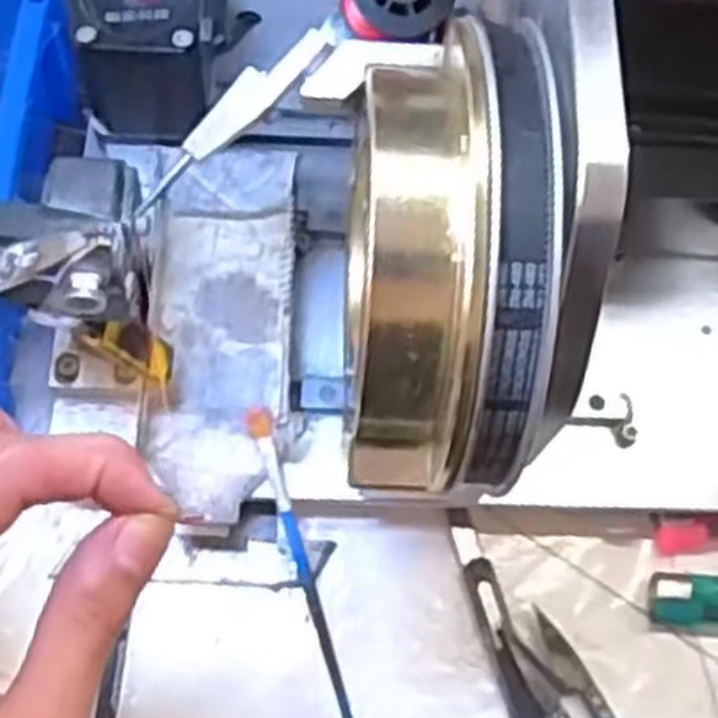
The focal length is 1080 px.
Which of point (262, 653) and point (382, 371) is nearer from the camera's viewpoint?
point (382, 371)

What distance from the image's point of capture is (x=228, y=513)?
38.2 cm

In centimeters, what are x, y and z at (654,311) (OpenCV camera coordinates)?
(11.7, -1.9, 42.7)

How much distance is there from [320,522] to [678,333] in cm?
15.8

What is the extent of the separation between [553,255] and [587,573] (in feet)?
0.70

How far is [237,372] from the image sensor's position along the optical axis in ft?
1.33

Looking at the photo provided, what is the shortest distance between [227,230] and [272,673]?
0.17 m

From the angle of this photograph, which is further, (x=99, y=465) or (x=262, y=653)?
(x=262, y=653)

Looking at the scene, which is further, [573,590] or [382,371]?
[573,590]

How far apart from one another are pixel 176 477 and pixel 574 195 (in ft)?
0.68

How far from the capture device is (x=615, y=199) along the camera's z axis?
22.9 centimetres

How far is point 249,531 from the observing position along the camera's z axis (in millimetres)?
409

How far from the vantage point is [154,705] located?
0.38m

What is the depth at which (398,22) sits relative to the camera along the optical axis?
0.27 metres

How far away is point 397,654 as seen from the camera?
39.8cm

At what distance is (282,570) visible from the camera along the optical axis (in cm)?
39.9

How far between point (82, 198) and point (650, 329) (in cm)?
22.8

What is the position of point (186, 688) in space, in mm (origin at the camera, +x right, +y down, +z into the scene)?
(-60, 115, 382)

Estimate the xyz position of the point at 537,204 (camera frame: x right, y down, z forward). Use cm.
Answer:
(3.8, -3.3, 23.0)

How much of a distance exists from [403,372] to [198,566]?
0.584 feet

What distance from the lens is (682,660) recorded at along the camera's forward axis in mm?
403
